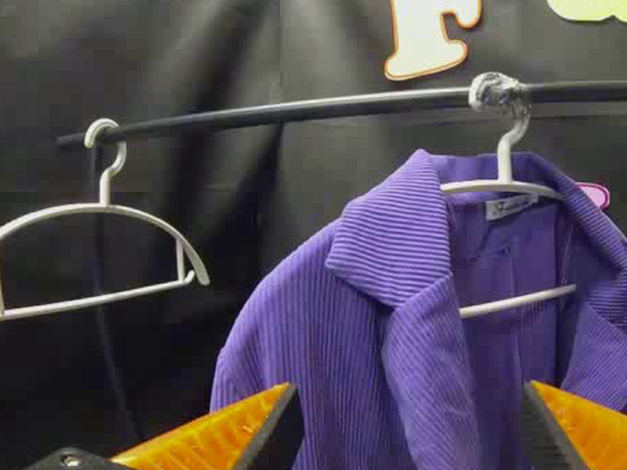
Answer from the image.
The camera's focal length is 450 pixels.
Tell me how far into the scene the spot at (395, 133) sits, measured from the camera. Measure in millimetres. 765 millimetres
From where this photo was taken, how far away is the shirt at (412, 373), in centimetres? 19 centimetres
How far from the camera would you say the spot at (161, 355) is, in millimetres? 628 millimetres
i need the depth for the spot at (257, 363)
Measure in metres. 0.20 metres
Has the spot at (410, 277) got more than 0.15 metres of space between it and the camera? Yes
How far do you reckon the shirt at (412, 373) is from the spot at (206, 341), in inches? 23 inches
